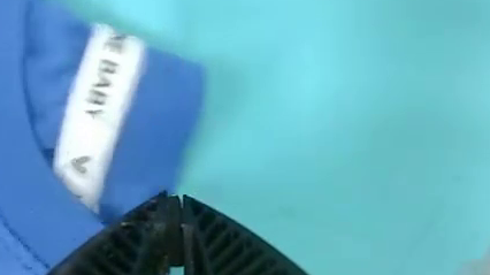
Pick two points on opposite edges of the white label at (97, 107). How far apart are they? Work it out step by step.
True span ~ 4.0 cm
Edges: (71, 190), (121, 34)
Span in pixels = sqrt((121 - 71)**2 + (190 - 34)**2) = 164 px
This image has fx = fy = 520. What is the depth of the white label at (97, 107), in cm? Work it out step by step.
Distance from the camera = focal length * true span / span in pixels = 520 * 4.0 / 164 = 12.7 cm
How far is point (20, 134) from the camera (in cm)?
12.2
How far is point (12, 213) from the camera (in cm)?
12.6
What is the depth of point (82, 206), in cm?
13.0
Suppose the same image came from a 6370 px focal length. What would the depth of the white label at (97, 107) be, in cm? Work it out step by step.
Distance from the camera = focal length * true span / span in pixels = 6370 * 4.0 / 164 = 155.4 cm
